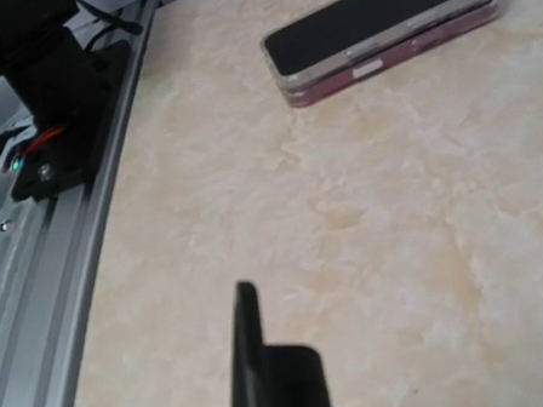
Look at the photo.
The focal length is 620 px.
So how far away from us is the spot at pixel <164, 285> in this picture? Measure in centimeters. 31.0 centimeters from the camera.
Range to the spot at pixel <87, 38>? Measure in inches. About 24.3 inches from the camera.
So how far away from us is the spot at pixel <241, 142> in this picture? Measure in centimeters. Somewhere near 37.5 centimeters.
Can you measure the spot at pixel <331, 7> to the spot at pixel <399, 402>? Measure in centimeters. About 28.3 centimeters, straight-line.
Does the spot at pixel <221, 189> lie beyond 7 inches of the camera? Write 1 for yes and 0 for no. 1
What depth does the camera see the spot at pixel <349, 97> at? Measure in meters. I'd estimate 0.364 meters.
